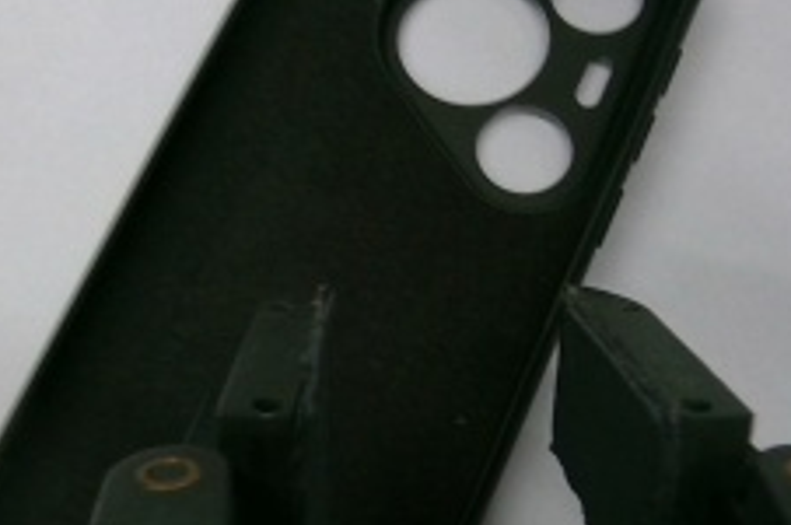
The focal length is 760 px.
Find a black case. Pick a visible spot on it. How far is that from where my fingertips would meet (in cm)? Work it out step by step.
Where the fingertips would meet: pixel (440, 345), depth ≈ 11.2 cm
Black case: pixel (313, 187), depth ≈ 14.3 cm
Forward = object depth − fingertip depth = 14.3 − 11.2 = 3.1 cm
Right of the fingertips ≈ -2.1 cm
Down from the fingertips ≈ -2.8 cm
Distance = √(forward² + right² + down²) = √(3.1² + (-2.1)² + (-2.8)²) = 4.7 cm
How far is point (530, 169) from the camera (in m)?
0.141
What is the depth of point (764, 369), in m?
0.129
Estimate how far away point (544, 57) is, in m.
0.146
